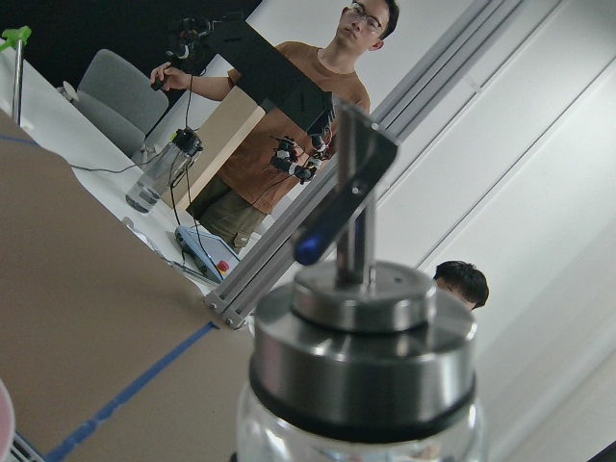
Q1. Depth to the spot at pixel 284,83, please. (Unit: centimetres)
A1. 125.3 cm, roughly.

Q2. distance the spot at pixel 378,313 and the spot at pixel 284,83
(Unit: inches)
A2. Approximately 46.1 in.

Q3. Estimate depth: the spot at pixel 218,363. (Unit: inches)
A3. The depth is 22.0 in.

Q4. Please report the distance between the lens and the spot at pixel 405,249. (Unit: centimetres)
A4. 255.5 cm from the camera.

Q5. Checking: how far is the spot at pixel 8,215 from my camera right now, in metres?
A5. The camera is 0.493 m from the spot at pixel 8,215.

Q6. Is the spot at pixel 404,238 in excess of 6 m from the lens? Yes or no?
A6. no

